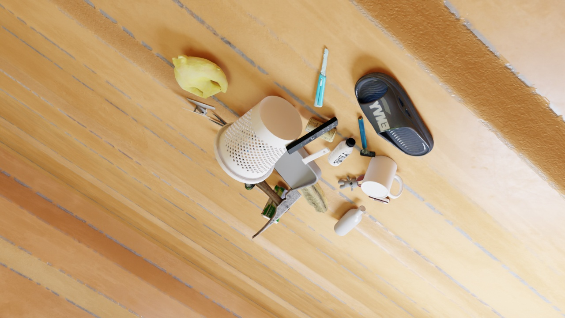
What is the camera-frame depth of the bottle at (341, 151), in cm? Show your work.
Edges: (354, 139), (330, 164)
Actual size parallel to the image plane ≈ 9.6 cm
Size in pixels = √((354 - 330)² + (164 - 139)²) = 35 px
Focal length ≈ 410 px
Depth = focal length · actual size / size in pixels = 410 · 9.6 / 35 = 112.5 cm
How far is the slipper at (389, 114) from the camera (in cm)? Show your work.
Edges: (366, 74), (420, 156)
Actual size parallel to the image plane ≈ 22.4 cm
Size in pixels = √((420 - 366)² + (156 - 74)²) = 98 px
Depth = focal length · actual size / size in pixels = 410 · 22.4 / 98 = 93.7 cm
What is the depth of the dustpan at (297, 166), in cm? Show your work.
Edges: (274, 169), (329, 150)
Actual size parallel to the image plane ≈ 17.2 cm
Size in pixels = √((329 - 274)² + (169 - 150)²) = 58 px
Depth = focal length · actual size / size in pixels = 410 · 17.2 / 58 = 121.6 cm
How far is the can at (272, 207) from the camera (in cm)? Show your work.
Edges: (284, 187), (268, 219)
Actual size parallel to the image plane ≈ 12.3 cm
Size in pixels = √((284 - 268)² + (219 - 187)²) = 36 px
Depth = focal length · actual size / size in pixels = 410 · 12.3 / 36 = 140.1 cm
